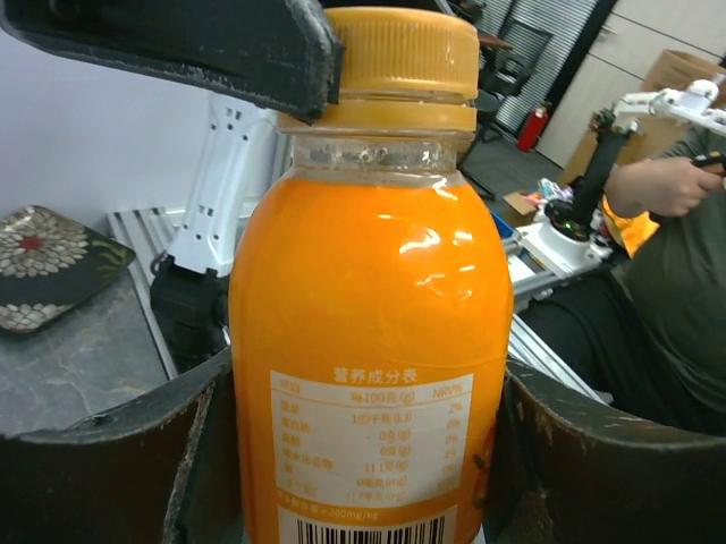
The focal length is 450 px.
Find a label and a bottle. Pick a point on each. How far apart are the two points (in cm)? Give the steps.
Label: at (364, 447), depth ≈ 8.0 cm
Bottle: at (371, 286), depth ≈ 7.5 cm
Offset in the image plane ≈ 2.9 cm
Depth offset = 8.0 - 7.5 = 0.5 cm
Distance = √(offset in the image plane² + depth offset²) = √(2.9² + 0.5²) = 2.9 cm
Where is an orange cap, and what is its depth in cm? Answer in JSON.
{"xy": [410, 76], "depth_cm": 7.4}
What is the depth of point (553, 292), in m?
0.929
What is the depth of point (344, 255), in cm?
7.7
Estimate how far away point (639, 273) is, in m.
0.910
